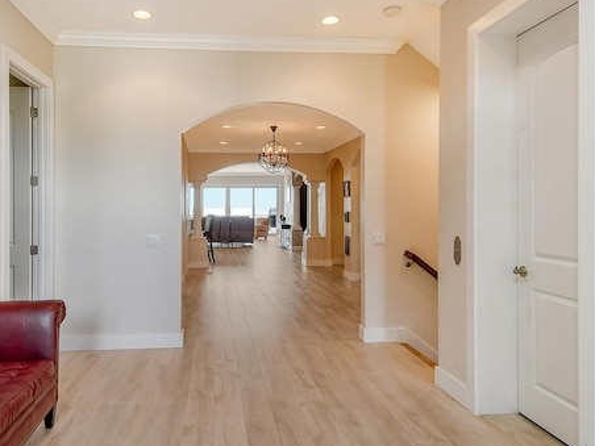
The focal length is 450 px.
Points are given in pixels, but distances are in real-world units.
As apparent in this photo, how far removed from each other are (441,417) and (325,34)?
10.7 ft

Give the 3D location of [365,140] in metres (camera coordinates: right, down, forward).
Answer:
(0.64, -0.80, 4.54)

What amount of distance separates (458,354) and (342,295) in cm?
404

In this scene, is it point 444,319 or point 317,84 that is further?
point 317,84

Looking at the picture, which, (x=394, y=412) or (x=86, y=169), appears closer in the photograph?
(x=394, y=412)

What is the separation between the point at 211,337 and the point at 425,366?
6.77 ft

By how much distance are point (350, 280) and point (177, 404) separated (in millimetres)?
6034

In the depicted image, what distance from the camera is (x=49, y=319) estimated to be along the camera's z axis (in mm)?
2425

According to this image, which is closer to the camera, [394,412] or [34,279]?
[394,412]

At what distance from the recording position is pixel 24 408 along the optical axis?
6.56 ft

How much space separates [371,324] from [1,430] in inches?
134

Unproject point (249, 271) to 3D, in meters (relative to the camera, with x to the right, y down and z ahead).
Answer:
(-1.06, 1.07, 9.82)

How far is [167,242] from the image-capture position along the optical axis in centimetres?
416

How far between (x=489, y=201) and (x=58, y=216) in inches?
138

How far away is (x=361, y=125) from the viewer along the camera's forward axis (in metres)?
4.53

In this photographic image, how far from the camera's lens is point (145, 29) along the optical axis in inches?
155

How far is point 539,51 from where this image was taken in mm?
2845

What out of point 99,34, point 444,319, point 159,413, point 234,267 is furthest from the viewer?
point 234,267

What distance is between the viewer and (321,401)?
9.98ft

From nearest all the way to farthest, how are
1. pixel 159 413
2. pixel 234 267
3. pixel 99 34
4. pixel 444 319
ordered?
1. pixel 159 413
2. pixel 444 319
3. pixel 99 34
4. pixel 234 267

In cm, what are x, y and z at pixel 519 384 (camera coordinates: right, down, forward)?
(138, 102, 297)

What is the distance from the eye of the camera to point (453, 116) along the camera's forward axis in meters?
3.27

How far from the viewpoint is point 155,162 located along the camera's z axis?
13.7 ft
